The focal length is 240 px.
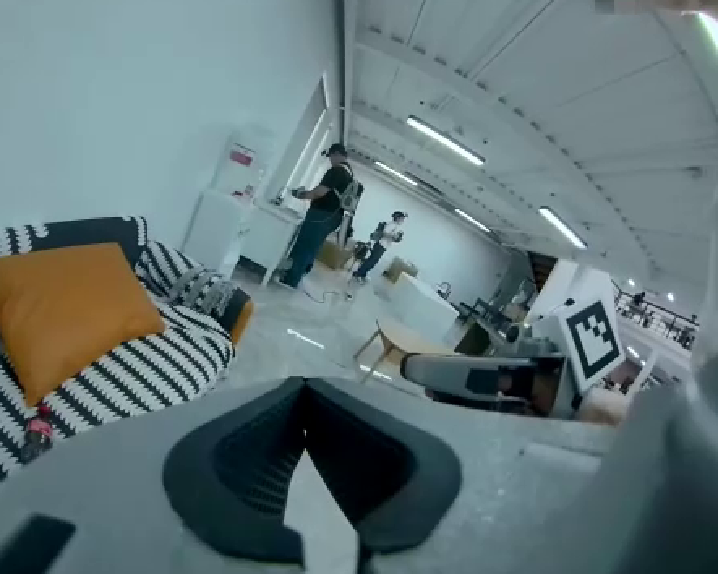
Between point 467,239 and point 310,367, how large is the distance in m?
4.286

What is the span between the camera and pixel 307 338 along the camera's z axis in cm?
214.6

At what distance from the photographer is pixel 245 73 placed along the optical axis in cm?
99.8

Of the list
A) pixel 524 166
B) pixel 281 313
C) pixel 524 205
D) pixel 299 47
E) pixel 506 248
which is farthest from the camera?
pixel 506 248

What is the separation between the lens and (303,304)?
268.2 cm

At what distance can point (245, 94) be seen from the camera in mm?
1118

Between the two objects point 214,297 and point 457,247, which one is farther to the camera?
point 457,247

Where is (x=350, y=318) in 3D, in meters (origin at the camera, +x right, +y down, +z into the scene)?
(-0.094, 0.389, 3.030)

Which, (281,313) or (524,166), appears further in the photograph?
(524,166)

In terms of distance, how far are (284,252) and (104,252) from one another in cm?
193.7

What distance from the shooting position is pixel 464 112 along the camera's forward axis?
8.654ft

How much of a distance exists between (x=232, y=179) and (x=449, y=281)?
15.201 ft

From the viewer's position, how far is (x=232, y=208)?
128.2 cm

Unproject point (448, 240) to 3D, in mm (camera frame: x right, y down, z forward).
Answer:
(1795, -892, 4863)

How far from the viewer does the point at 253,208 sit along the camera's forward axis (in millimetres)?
1466

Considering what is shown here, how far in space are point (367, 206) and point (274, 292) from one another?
9.300 feet

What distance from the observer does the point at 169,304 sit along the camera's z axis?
2.862ft

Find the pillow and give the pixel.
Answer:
(68,312)
